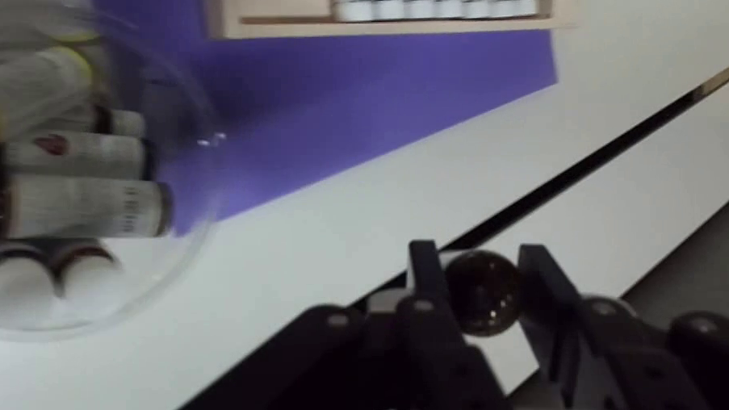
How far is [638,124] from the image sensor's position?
23.14 inches

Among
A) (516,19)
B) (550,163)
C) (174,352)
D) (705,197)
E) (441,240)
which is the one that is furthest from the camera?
(705,197)

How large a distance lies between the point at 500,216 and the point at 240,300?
23.1 centimetres

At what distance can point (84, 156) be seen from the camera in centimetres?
25.1

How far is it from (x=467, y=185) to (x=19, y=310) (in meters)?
0.310

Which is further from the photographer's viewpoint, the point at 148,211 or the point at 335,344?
the point at 148,211

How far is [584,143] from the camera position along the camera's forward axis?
0.529 meters

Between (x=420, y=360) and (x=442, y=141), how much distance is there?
0.331 meters

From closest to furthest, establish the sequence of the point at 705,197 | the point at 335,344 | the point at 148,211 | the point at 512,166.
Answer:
the point at 335,344
the point at 148,211
the point at 512,166
the point at 705,197

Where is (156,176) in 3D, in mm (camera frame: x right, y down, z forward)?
(-105, -14, 301)

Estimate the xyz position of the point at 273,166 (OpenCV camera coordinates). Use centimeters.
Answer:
(-5.2, -2.2, 34.1)

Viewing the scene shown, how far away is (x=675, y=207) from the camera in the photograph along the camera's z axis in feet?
2.183

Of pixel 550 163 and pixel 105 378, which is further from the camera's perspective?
pixel 550 163

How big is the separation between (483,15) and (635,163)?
29.5 centimetres

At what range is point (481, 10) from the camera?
385mm

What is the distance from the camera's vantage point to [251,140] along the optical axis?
33.0 cm

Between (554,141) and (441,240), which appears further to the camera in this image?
(554,141)

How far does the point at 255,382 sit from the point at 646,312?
61.5cm

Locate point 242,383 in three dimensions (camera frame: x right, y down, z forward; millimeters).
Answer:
(-21, 30, 99)

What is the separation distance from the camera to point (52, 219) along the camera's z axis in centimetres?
23.0

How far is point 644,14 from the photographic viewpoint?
0.551 metres

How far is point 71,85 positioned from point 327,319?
0.203 metres

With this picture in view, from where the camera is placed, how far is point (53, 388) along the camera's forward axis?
0.952 feet
